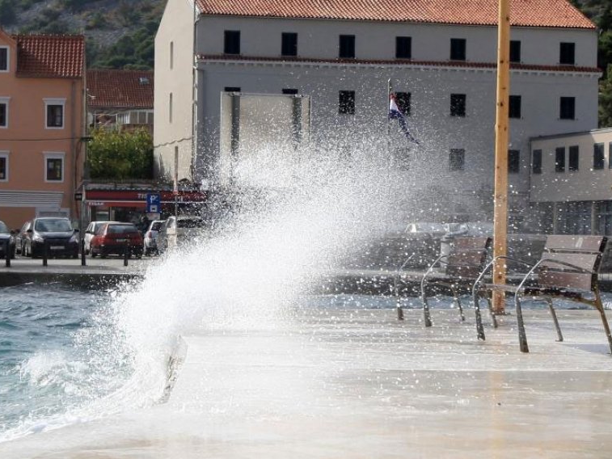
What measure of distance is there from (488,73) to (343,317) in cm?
6253

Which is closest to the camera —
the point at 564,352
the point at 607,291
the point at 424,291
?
the point at 564,352

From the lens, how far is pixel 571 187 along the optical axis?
71.3m

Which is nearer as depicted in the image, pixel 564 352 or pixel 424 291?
pixel 564 352

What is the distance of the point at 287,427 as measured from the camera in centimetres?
649

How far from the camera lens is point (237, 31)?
7200 centimetres

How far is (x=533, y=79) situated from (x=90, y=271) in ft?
157

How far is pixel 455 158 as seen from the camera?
73872 millimetres

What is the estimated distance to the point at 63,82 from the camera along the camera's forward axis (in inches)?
2938

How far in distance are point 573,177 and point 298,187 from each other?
39.5 meters

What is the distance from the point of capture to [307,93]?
72.3 meters

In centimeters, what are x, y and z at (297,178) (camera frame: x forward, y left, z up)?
(3275, 22, 136)

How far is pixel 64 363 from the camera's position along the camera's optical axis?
14.7 m

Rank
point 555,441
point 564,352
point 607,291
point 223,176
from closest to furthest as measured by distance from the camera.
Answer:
1. point 555,441
2. point 564,352
3. point 607,291
4. point 223,176

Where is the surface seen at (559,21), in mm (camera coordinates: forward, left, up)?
(75995, -15868, 13013)

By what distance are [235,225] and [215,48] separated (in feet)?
116

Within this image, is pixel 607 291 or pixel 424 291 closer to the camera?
pixel 424 291

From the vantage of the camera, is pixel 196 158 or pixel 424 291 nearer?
pixel 424 291

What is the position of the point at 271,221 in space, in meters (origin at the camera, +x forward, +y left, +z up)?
(31.69, 0.91, 0.22)

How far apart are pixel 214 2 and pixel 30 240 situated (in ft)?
92.2

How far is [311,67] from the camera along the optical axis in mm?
72437

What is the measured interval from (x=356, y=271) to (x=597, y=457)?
2822 cm

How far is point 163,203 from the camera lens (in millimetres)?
65753
